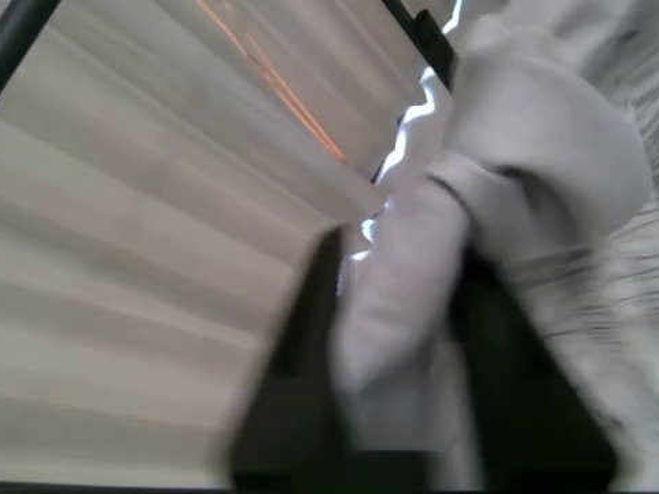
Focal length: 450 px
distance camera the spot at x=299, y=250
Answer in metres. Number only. 1.45
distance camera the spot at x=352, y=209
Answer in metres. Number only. 1.55
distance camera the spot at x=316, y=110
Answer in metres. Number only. 1.40
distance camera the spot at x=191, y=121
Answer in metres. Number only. 1.14
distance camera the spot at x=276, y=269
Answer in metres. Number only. 1.42
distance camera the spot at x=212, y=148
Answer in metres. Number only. 1.19
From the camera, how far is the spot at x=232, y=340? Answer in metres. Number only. 1.35
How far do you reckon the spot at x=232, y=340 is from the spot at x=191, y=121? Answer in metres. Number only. 0.64
